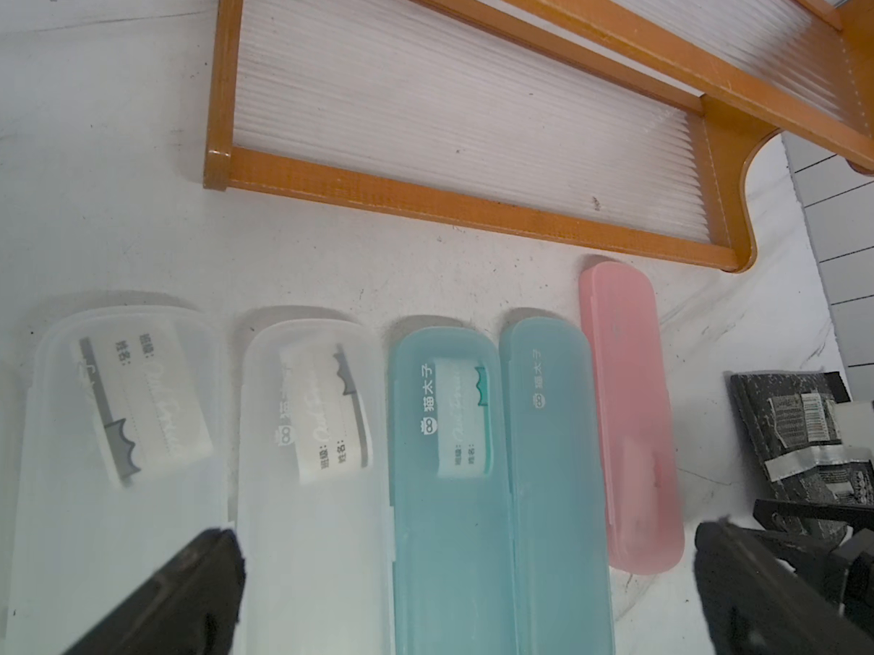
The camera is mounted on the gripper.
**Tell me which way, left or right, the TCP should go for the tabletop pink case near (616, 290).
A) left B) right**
B) right

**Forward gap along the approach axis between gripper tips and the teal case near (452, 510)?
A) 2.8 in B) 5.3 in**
B) 5.3 in

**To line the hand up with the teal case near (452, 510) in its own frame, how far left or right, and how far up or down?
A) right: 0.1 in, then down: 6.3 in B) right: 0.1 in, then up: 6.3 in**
A) right: 0.1 in, then down: 6.3 in

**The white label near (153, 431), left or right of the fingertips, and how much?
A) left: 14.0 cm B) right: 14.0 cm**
A) left: 14.0 cm

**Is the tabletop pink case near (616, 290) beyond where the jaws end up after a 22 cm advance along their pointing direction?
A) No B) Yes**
B) Yes

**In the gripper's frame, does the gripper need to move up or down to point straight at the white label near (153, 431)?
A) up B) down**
B) down

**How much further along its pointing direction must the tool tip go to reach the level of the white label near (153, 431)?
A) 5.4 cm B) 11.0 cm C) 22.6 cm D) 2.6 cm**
B) 11.0 cm

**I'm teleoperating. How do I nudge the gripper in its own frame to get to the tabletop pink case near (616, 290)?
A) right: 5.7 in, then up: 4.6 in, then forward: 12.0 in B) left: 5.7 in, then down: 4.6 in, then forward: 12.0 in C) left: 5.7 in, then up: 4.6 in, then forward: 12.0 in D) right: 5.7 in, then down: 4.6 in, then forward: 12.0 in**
D) right: 5.7 in, then down: 4.6 in, then forward: 12.0 in

